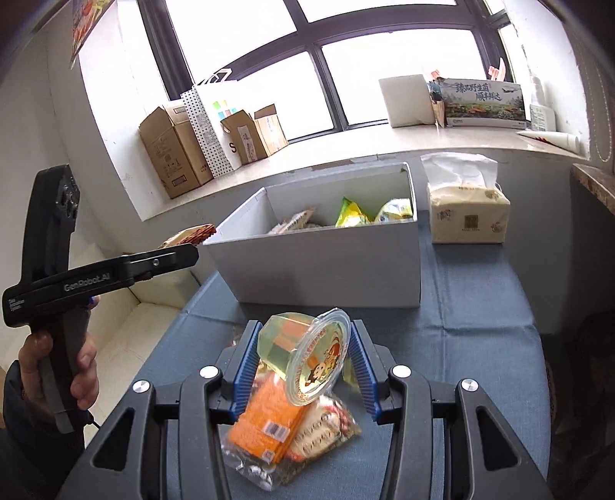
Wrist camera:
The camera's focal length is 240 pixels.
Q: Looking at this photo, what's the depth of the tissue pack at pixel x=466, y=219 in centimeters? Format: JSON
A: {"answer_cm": 28.8}
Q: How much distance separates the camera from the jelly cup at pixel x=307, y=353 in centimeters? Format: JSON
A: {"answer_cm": 9.7}
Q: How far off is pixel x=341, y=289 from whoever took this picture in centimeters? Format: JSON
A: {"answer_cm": 28.6}
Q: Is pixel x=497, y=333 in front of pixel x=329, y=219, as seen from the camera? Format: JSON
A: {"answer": true}
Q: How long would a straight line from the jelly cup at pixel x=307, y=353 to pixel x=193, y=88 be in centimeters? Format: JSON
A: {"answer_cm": 96.1}
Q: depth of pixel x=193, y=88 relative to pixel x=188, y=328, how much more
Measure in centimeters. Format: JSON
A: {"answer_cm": 24.6}
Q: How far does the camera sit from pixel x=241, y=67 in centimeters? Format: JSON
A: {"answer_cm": 76.8}
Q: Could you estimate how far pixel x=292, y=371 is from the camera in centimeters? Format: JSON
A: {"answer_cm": 9.2}
